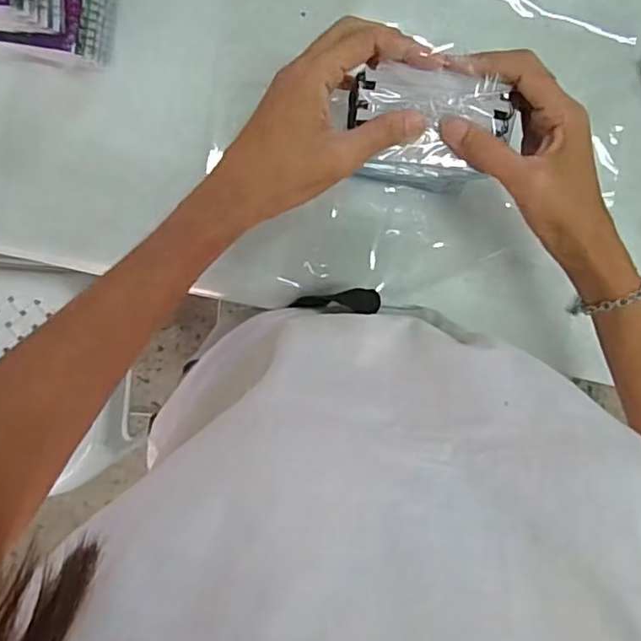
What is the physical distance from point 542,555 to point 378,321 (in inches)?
6.92

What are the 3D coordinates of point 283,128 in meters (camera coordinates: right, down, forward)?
(-0.019, -0.102, 0.320)

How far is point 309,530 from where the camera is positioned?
0.697 ft

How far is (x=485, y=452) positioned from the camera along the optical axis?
0.824ft

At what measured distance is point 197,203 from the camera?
325 millimetres

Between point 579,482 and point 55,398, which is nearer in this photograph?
point 579,482

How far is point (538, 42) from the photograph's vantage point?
45.8cm

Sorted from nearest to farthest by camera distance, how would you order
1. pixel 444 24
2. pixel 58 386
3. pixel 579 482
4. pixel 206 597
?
pixel 206 597, pixel 579 482, pixel 58 386, pixel 444 24

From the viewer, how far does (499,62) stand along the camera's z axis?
1.077 feet

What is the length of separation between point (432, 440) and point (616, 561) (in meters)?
0.078

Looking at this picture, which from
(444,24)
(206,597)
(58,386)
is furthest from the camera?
(444,24)

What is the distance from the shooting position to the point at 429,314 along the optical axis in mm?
452

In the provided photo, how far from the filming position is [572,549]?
0.210 m

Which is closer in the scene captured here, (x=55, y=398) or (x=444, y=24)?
(x=55, y=398)

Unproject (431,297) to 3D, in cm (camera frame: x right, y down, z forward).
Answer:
(9.2, -2.1, 49.9)

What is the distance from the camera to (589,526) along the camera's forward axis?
0.708 feet

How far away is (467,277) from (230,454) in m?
0.305

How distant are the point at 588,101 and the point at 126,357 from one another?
0.389 metres

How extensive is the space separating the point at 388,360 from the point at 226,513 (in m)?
0.122

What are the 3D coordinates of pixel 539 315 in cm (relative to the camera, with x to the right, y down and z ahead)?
(17.9, -0.6, 49.2)

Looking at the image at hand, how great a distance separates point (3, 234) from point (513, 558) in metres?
0.449

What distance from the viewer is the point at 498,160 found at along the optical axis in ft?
1.085

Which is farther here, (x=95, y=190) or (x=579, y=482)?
(x=95, y=190)
